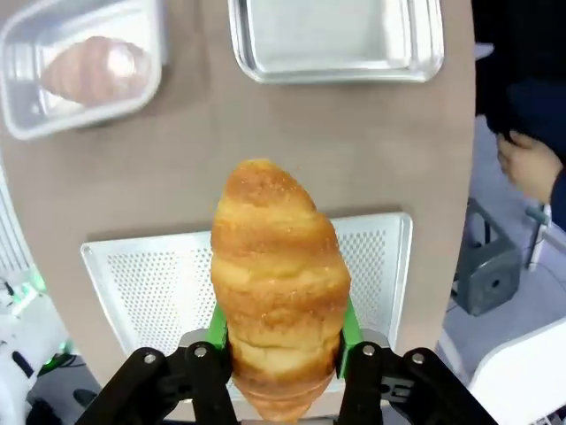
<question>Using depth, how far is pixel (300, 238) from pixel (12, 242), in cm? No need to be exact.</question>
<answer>approx. 70 centimeters</answer>
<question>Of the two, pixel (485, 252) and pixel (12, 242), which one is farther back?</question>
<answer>pixel (485, 252)</answer>
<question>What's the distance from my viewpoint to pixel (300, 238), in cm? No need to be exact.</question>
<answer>approx. 10 centimeters</answer>
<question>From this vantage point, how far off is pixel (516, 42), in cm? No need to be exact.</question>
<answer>approx. 31 centimeters</answer>
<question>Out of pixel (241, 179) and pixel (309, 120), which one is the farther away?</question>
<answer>pixel (309, 120)</answer>
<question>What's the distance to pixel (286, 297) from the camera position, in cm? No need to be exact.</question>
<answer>approx. 10 centimeters</answer>
